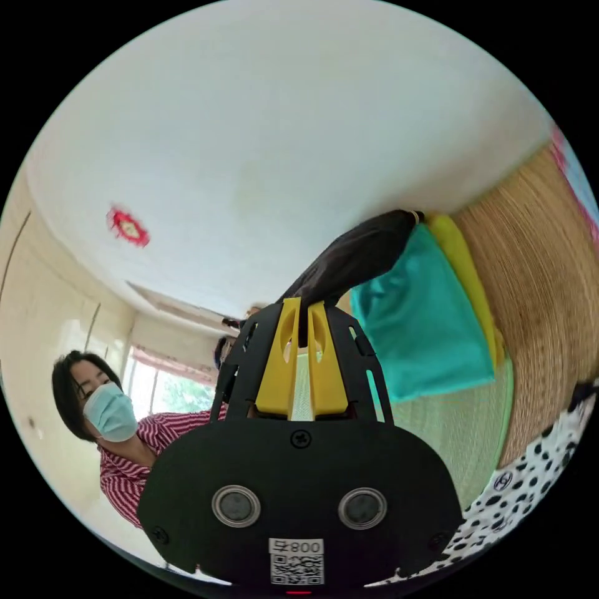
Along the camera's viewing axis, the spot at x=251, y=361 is 7.5 cm out.
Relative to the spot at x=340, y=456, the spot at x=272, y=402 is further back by 2.2 cm.
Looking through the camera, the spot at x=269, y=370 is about 7.3 cm away.
